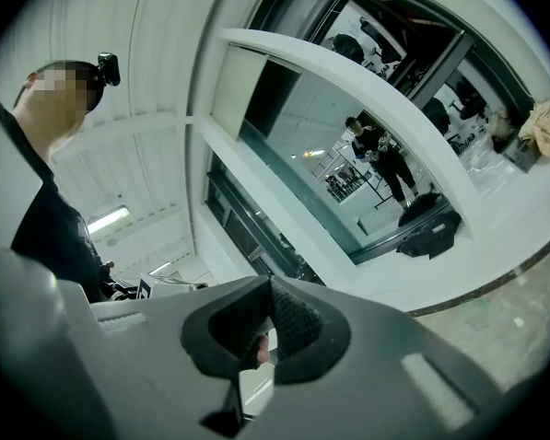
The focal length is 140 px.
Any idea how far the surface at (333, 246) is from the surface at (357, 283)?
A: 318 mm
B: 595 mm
A
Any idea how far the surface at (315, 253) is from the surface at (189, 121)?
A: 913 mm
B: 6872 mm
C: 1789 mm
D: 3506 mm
C
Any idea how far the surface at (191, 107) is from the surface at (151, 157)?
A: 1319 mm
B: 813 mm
B
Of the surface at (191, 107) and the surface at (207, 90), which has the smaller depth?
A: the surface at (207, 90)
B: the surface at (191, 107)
A
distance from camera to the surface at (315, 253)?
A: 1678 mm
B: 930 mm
B
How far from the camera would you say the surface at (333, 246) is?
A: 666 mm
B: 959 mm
B
